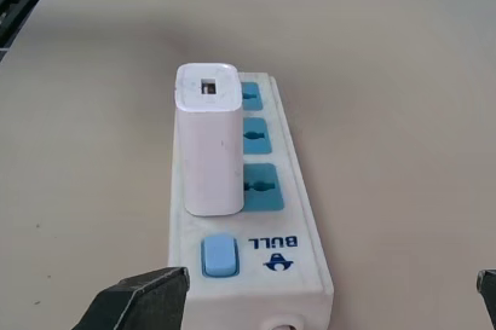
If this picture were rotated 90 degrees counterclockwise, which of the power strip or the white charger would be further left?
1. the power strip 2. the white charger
2
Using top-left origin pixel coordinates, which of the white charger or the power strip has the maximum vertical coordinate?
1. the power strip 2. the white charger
1
